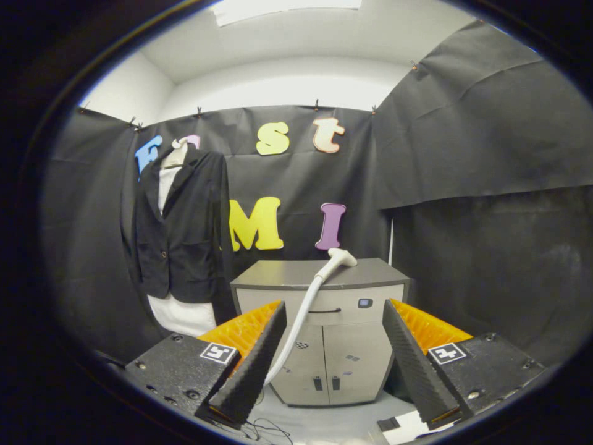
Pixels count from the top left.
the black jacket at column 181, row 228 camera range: 61.0 cm
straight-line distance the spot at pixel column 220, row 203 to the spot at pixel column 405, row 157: 76.0 cm
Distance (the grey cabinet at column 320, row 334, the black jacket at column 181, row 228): 59.5 cm
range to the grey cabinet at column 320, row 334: 50.9 cm
